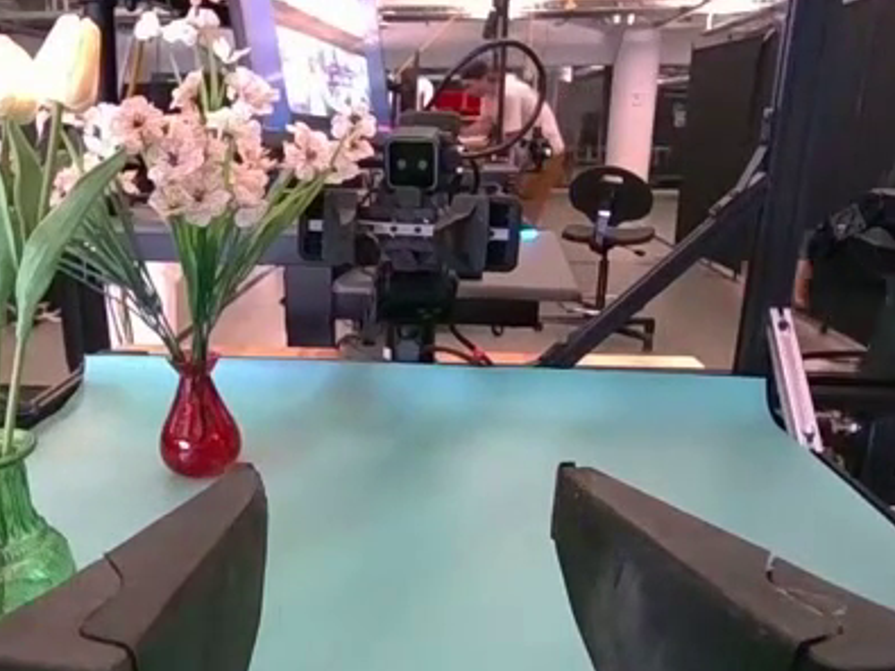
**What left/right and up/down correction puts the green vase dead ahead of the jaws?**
Centering the claw on the green vase means moving it 7.0 inches to the left and 6.2 inches down.

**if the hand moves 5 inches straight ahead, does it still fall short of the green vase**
Yes

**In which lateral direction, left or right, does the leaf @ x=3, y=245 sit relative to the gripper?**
Relative to the end effector, the leaf @ x=3, y=245 falls on the left.

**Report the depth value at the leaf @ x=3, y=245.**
Along the camera's viewing axis, the leaf @ x=3, y=245 is 14.3 inches out.

